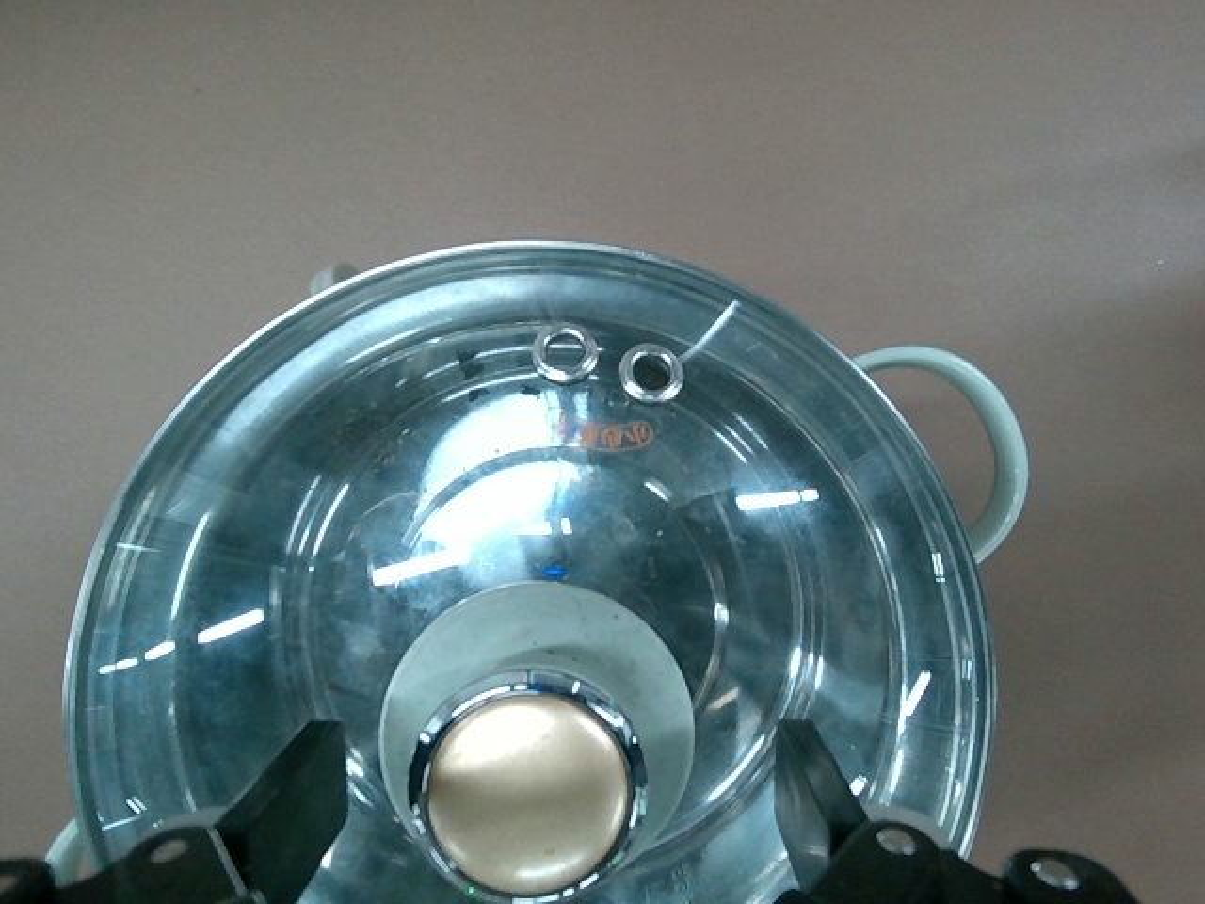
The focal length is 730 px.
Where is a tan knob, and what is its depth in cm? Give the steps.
Position in the image: (530, 782)
Opposite edges: (457, 722), (600, 865)
Apparent span = sqrt((600 - 457)**2 + (865 - 722)**2) = 202 px
Real span ~ 4.0 cm
Distance from the camera = focal length * real span / apparent span = 730 * 4.0 / 202 = 14.5 cm
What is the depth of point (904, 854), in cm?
10.0
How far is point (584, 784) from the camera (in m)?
0.143
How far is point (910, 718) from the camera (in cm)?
21.4
